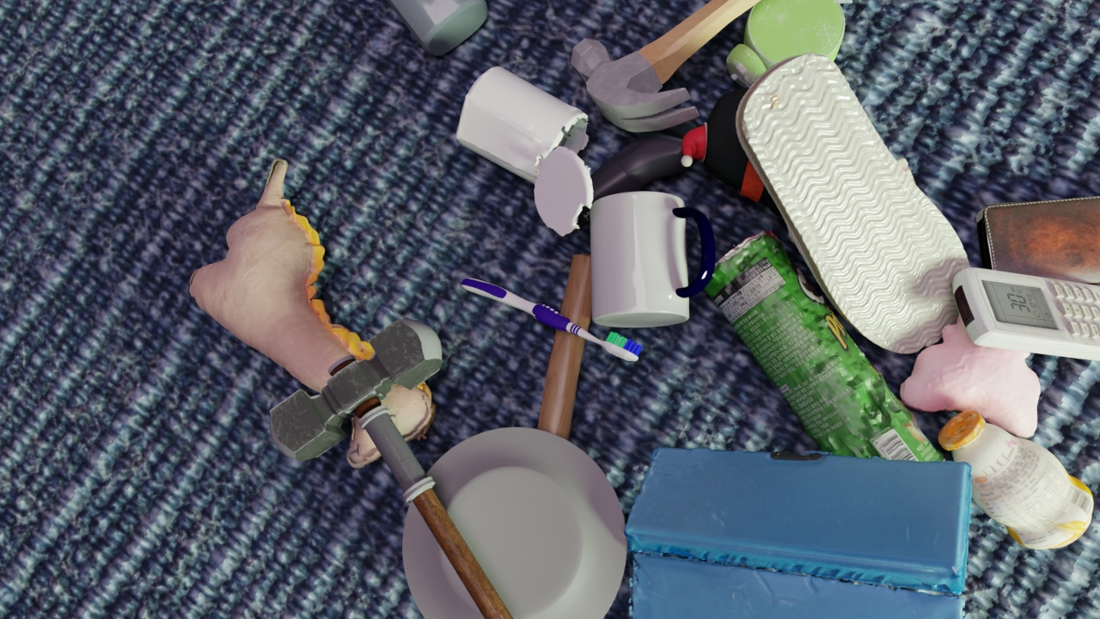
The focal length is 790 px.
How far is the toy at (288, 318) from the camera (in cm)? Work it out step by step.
Opposite edges: (231, 224), (378, 459)
Real span across the line of sight ~ 24.5 cm
Span in pixels = sqrt((378 - 231)**2 + (459 - 224)**2) = 277 px
Distance from the camera = focal length * real span / span in pixels = 790 * 24.5 / 277 = 69.9 cm
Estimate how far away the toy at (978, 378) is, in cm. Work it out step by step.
Opposite edges: (900, 385), (1037, 421)
Real span across the line of sight ~ 10.9 cm
Span in pixels = sqrt((1037 - 900)**2 + (421 - 385)**2) = 142 px
Distance from the camera = focal length * real span / span in pixels = 790 * 10.9 / 142 = 60.6 cm
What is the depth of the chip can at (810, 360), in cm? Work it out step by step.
Opposite edges: (742, 241), (909, 460)
Real span across the line of sight ~ 21.5 cm
Span in pixels = sqrt((909 - 742)**2 + (460 - 241)**2) = 275 px
Distance from the camera = focal length * real span / span in pixels = 790 * 21.5 / 275 = 61.8 cm
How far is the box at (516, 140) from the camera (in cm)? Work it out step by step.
Opposite edges: (470, 88), (592, 205)
Real span across the line of sight ~ 14.3 cm
Span in pixels = sqrt((592 - 470)**2 + (205 - 88)**2) = 169 px
Distance from the camera = focal length * real span / span in pixels = 790 * 14.3 / 169 = 66.8 cm
